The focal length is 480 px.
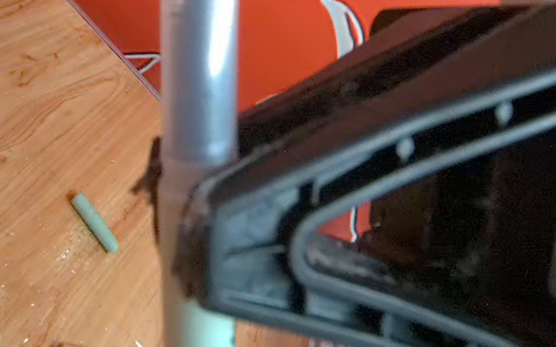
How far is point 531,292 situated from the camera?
3.69 inches

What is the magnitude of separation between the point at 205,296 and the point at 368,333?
2.7cm

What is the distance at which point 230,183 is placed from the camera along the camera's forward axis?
6.4 cm

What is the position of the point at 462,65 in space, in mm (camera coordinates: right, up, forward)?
(28, 16, 82)

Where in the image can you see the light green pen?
(199,65)

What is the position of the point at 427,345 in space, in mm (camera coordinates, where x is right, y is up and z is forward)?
(22, -24, 83)

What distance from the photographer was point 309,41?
0.656m

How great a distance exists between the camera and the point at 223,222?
0.062 meters

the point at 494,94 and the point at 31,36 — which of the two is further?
the point at 31,36

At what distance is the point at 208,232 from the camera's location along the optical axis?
0.203ft

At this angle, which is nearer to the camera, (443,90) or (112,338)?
(443,90)

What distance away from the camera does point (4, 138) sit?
398mm

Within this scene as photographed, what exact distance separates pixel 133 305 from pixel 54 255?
0.082 metres

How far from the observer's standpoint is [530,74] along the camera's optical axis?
7.4cm

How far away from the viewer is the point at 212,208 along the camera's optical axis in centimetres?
6.1

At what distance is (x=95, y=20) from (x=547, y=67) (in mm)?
715

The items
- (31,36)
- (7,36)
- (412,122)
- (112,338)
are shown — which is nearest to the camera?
(412,122)

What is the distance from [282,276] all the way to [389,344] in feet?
0.068
